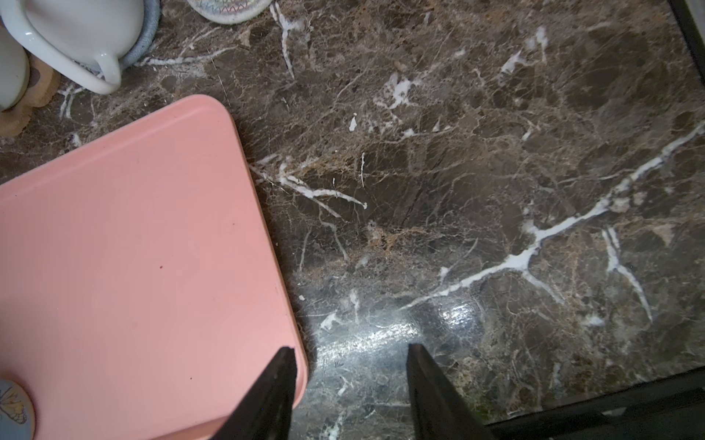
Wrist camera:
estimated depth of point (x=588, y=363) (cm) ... 18.8
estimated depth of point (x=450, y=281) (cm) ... 20.1
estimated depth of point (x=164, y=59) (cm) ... 23.8
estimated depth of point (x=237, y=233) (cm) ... 22.1
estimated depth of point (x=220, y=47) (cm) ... 23.1
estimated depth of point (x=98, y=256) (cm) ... 23.8
